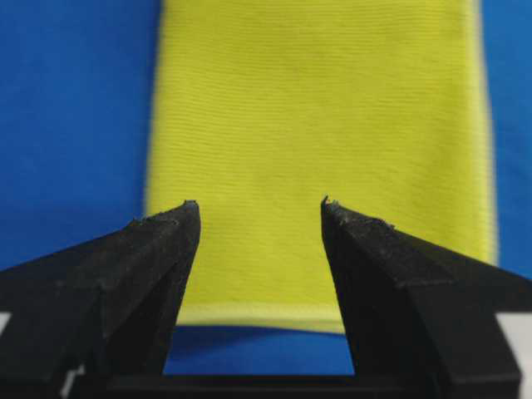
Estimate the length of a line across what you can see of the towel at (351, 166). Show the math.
Real size ≈ 14.5 cm
Edges: (148, 166), (491, 166)
Size in the image = 491 - 148 = 343 px
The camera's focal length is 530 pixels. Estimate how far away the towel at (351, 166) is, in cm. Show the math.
Distance from the camera = focal length * real size / size in the image = 530 * 14.5 / 343 = 22.4 cm
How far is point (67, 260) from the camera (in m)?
0.10
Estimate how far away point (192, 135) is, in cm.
22.2
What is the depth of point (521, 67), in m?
0.24
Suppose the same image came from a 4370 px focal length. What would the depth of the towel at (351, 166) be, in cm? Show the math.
Distance from the camera = focal length * real size / size in the image = 4370 * 14.5 / 343 = 184.7 cm
